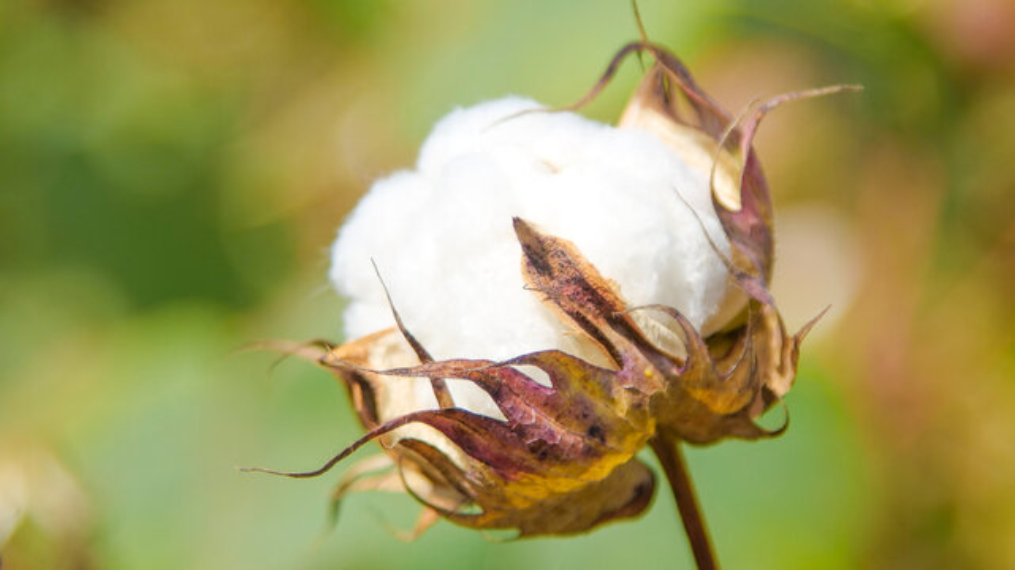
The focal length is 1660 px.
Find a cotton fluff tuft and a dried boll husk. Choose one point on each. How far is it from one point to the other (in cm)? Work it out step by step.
Cotton fluff tuft: pixel (480, 243), depth ≈ 23.5 cm
Dried boll husk: pixel (586, 399), depth ≈ 22.9 cm
Gap in the image plane ≈ 2.6 cm
Depth gap = 23.5 - 22.9 = 0.6 cm
Distance = sqrt(gap in the image plane^2 + depth gap^2) = sqrt(2.6^2 + 0.6^2) = 2.7 cm
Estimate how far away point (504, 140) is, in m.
0.247
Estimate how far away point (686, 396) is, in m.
0.235
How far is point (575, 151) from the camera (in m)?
0.243
